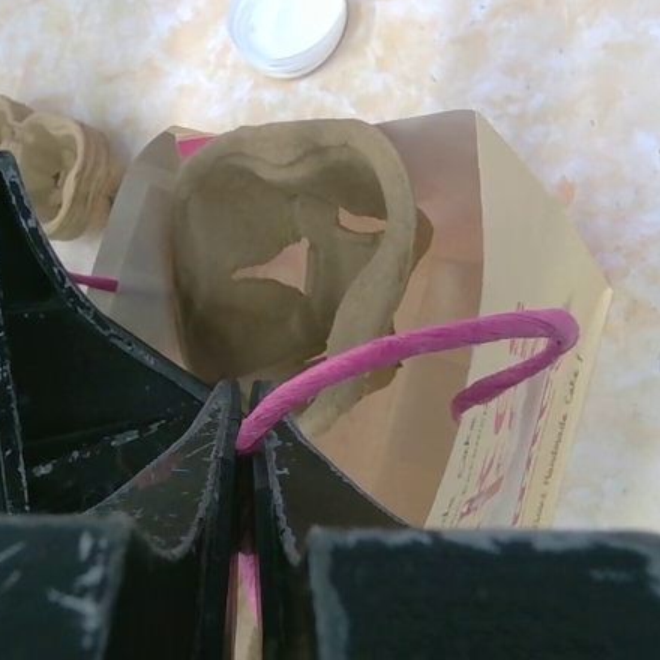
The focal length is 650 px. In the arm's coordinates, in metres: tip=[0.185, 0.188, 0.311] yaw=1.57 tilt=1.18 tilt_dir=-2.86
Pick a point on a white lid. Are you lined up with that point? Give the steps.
White lid: pixel (285, 23)
Spot straight below the gripper: (528, 430)
Gap right in the picture ≈ -0.145 m
Gap up in the picture ≈ 0.313 m
Picture right, in the arm's axes = (cos(yaw), sin(yaw)) = (cos(1.57), sin(1.57)) = (0.001, 1.000)
Picture up, in the arm's axes = (-sin(yaw), cos(yaw)) = (-1.000, 0.001)
Move = gap right × picture right + gap up × picture up = -0.145 × (0.001, 1.000) + 0.313 × (-1.000, 0.001) = (-0.313, -0.145) m
New position = tip + move = (0.185, 0.188) + (-0.313, -0.145) = (-0.128, 0.043) m
Length of the move = √((-0.313)² + (-0.145)²) = 0.345 m
Lined up (within 0.02 m)? 0.345 ≥ 0.02, so no
